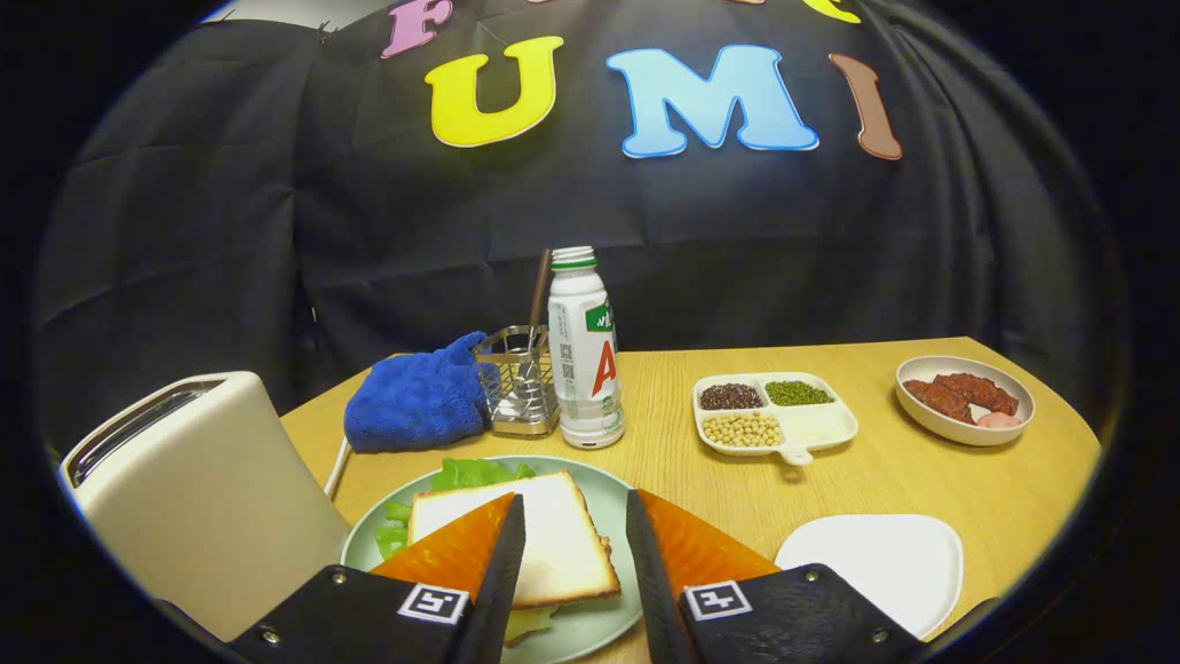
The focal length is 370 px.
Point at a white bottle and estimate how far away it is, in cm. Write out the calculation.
Location: (583, 324)
Endpoints: (552, 351), (615, 344)
Apparent size = sqrt((615 - 552)^2 + (351 - 344)^2) = 63 px
True size: about 5.5 cm
Distance = focal length * true size / apparent size = 370 * 5.5 / 63 = 32.3 cm
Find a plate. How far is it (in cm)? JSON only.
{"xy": [593, 622], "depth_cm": 14.3}
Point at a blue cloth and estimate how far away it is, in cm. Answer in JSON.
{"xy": [414, 410], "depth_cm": 35.6}
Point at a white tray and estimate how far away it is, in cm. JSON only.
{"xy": [816, 424], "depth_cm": 29.9}
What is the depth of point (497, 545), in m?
0.10
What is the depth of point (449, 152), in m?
0.62
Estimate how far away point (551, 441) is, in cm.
37.4
